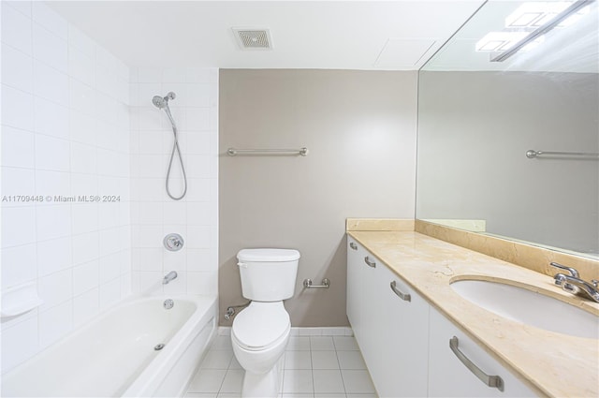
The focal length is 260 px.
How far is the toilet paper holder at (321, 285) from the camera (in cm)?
195.6
